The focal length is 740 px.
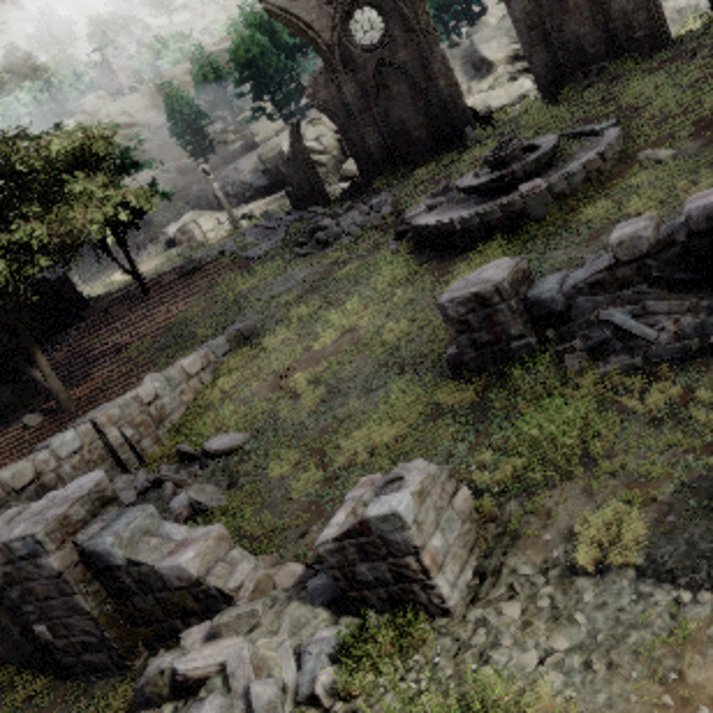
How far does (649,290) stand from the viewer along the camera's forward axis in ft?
34.8

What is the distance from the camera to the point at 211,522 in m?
12.7

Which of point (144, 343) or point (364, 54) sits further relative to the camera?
point (364, 54)

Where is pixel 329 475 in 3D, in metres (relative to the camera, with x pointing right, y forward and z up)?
(-0.35, 12.71, -1.98)

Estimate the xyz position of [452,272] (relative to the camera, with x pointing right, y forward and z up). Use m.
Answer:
(2.42, 17.85, 2.07)

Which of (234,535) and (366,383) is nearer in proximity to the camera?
(234,535)

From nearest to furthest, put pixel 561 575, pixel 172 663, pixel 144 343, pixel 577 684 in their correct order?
1. pixel 577 684
2. pixel 561 575
3. pixel 172 663
4. pixel 144 343

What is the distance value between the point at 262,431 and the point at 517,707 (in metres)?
10.4

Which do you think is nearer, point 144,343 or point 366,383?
point 366,383

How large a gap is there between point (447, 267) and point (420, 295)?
4.18ft

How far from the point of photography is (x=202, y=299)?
1135 inches

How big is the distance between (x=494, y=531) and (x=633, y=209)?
8.65m

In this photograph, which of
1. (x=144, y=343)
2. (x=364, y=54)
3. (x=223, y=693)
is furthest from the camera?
(x=364, y=54)

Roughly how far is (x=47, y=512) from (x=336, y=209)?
63.1 feet

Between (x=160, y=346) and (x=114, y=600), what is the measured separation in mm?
15323

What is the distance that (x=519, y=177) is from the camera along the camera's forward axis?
18602mm

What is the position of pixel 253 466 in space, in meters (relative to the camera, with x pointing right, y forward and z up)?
(-1.84, 14.79, -2.09)

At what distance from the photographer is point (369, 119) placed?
3214cm

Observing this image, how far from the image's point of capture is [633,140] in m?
18.7

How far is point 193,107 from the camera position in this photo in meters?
66.8

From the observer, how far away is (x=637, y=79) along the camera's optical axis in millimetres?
23382

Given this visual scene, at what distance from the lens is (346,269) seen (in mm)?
22365

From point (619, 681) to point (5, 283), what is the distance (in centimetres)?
2023
